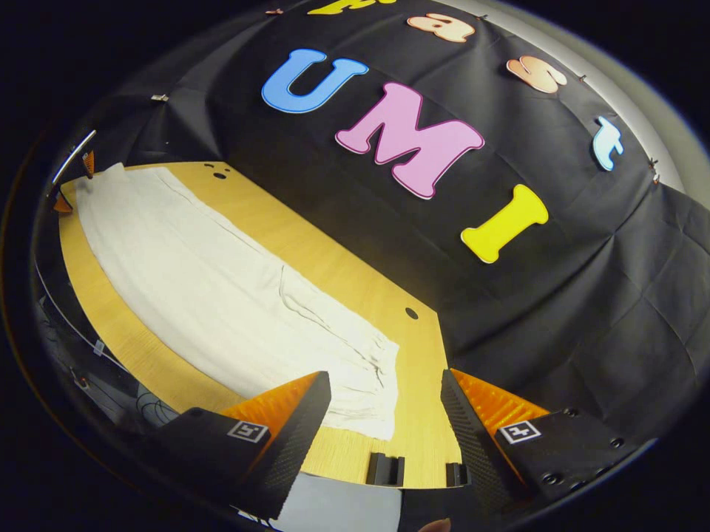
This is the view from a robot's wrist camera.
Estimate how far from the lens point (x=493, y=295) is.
Point (x=493, y=295) sits about 0.798 m away.
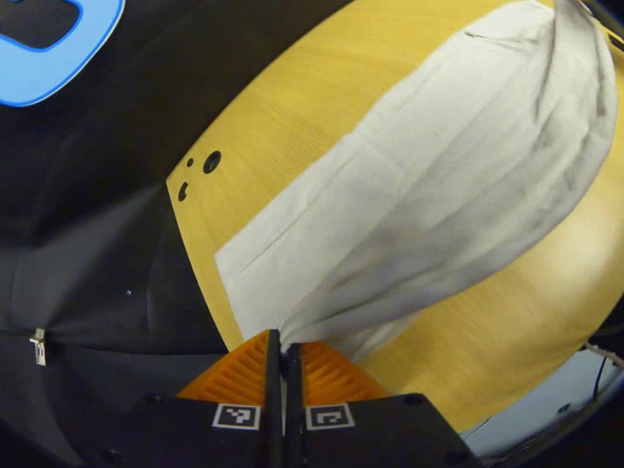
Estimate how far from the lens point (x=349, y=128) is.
Point (x=349, y=128) sits about 0.349 m away.
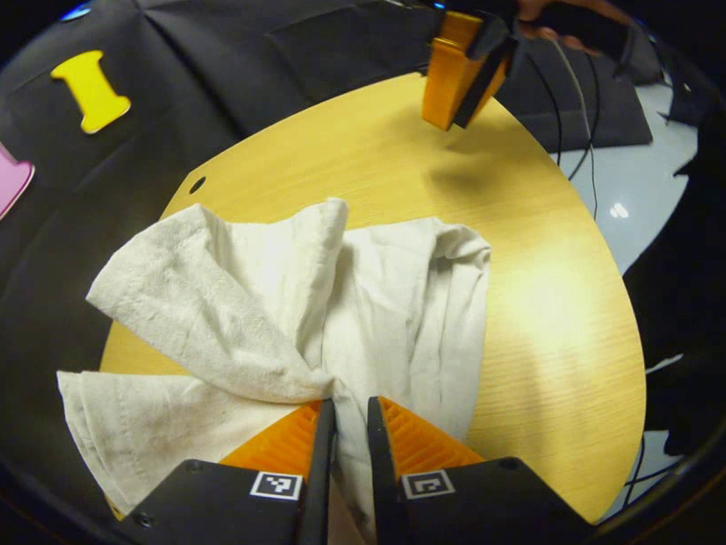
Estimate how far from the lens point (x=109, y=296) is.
Point (x=109, y=296) sits about 0.091 m away.
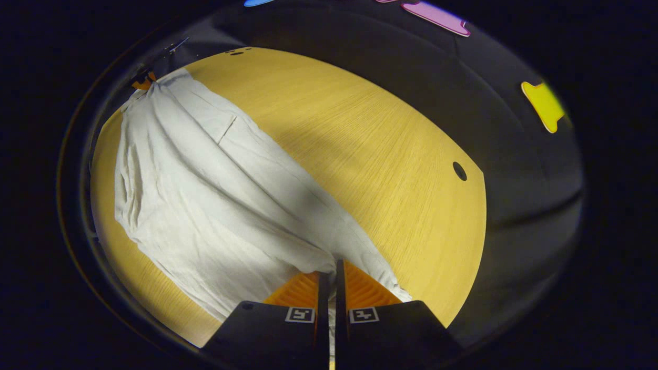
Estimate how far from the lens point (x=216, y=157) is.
Point (x=216, y=157) sits about 0.158 m away.
